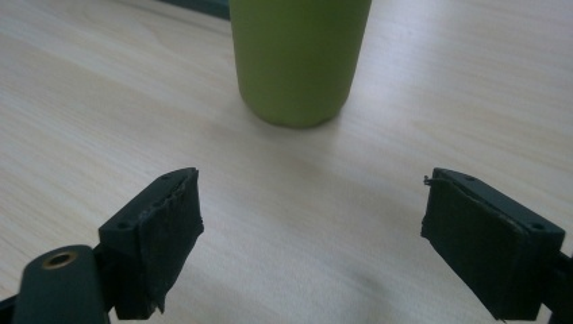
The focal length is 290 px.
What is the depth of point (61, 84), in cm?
19.9
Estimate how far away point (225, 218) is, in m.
0.141
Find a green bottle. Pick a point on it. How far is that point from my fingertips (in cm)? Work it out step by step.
Where the fingertips would meet: at (309, 179), depth ≈ 11.2 cm
Green bottle: at (297, 37), depth ≈ 13.6 cm
Ahead = object depth - fingertip depth = 13.6 - 11.2 = 2.4 cm
Right of the fingertips ≈ -0.3 cm
Down from the fingertips ≈ -6.5 cm
Straight-line distance = √(ahead² + right² + down²) = √(2.4² + (-0.3)² + (-6.5)²) = 6.9 cm
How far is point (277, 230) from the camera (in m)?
0.138
